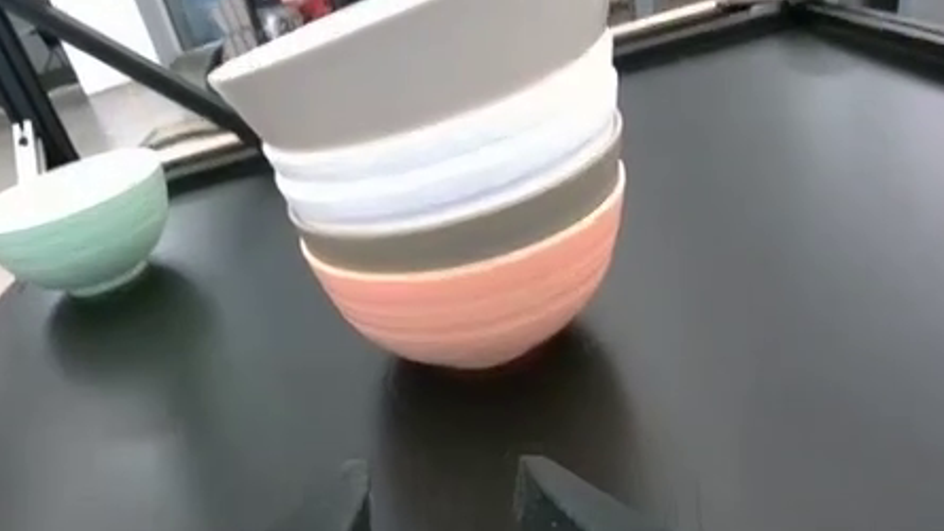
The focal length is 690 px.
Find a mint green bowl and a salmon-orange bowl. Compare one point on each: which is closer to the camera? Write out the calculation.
Mint green bowl: pixel (64, 228), depth ≈ 46.9 cm
Salmon-orange bowl: pixel (465, 315), depth ≈ 27.3 cm
Comparison: 27.3 < 46.9
Answer: salmon-orange bowl
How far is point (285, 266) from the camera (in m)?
0.492
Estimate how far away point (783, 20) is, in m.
0.623
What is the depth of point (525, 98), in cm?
22.4
